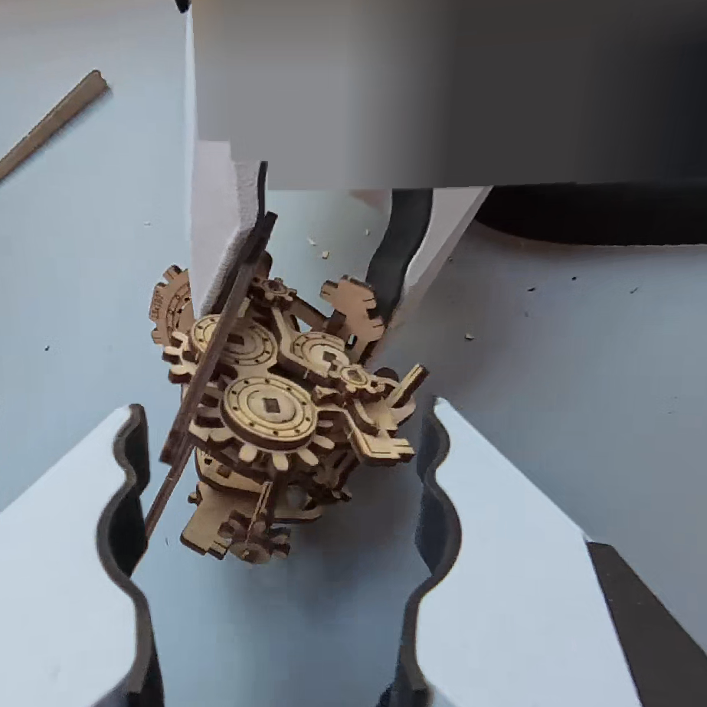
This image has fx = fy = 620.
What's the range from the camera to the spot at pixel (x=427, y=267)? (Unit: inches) Its depth is about 6.3 in.
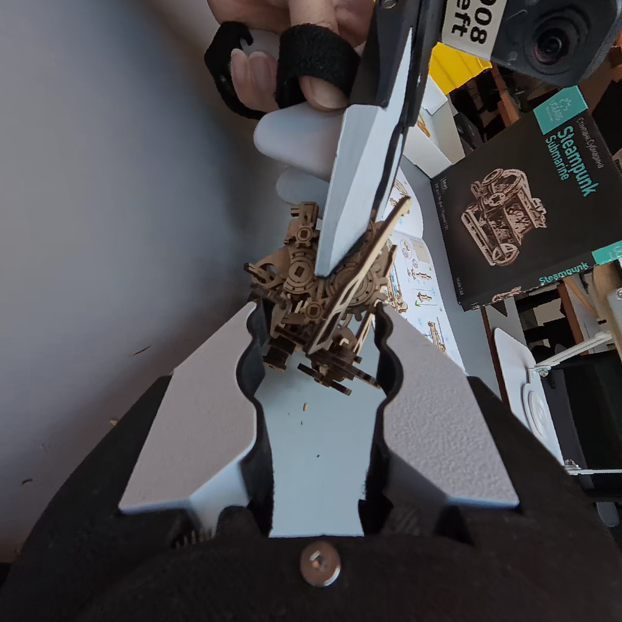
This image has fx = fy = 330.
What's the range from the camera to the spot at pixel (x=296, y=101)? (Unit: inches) Its depth is about 6.1 in.
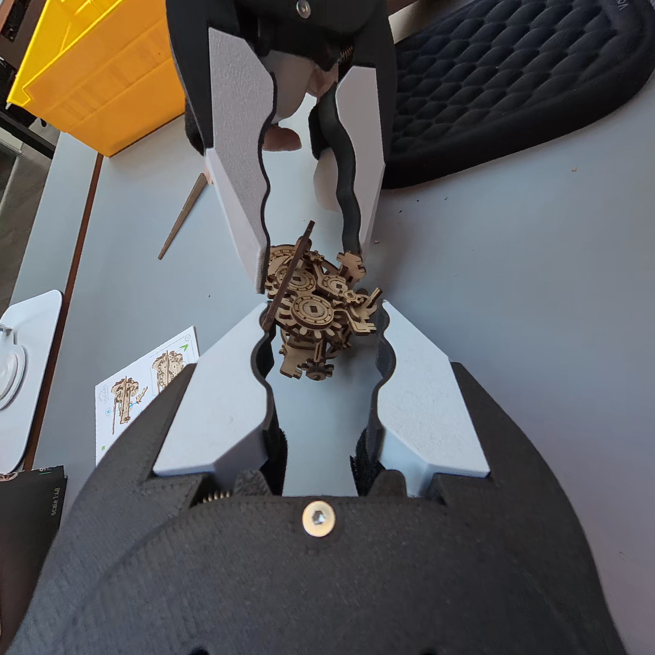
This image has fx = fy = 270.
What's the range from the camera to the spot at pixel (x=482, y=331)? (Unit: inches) Its depth is about 6.3 in.
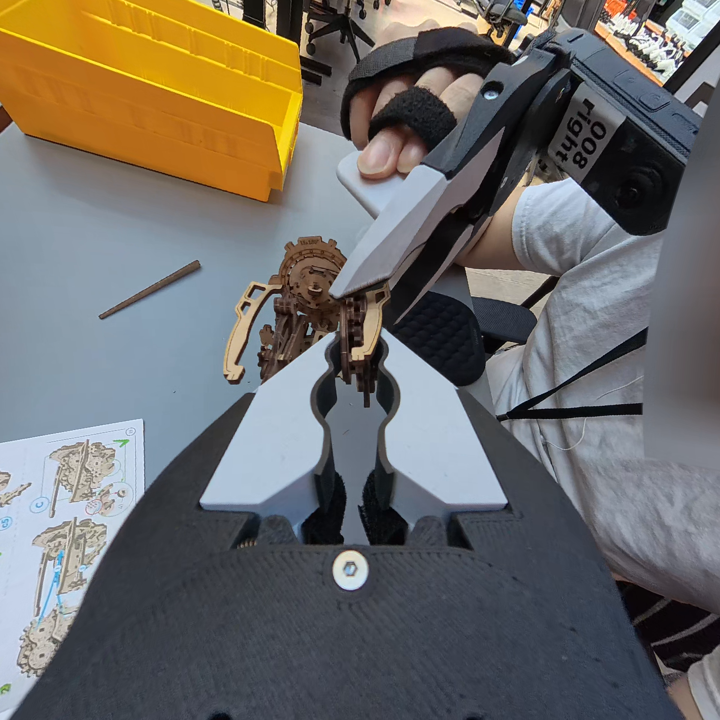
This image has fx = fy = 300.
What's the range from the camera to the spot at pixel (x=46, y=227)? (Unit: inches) Its depth is about 11.7 in.
